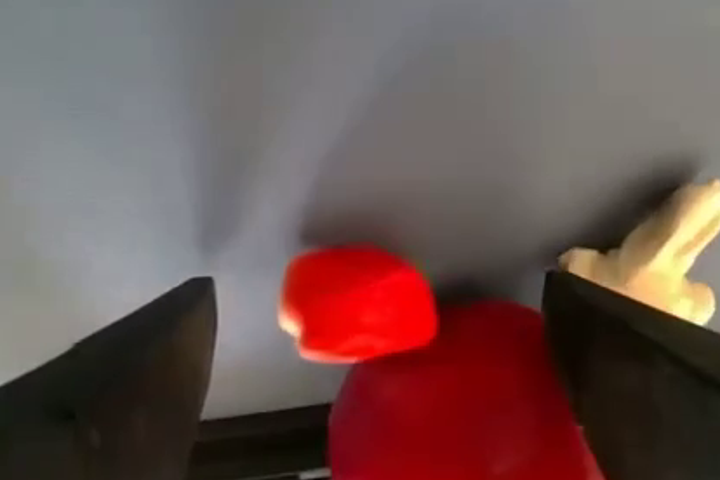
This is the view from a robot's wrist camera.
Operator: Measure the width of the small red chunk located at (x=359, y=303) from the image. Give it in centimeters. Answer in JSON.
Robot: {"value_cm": 2.9}
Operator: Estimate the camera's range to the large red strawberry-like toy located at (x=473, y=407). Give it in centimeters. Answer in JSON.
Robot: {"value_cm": 10.1}
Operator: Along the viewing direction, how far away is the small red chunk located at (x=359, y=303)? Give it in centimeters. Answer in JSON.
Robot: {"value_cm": 9.9}
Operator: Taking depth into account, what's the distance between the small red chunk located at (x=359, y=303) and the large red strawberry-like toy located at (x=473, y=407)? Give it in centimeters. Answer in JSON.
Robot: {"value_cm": 2.8}
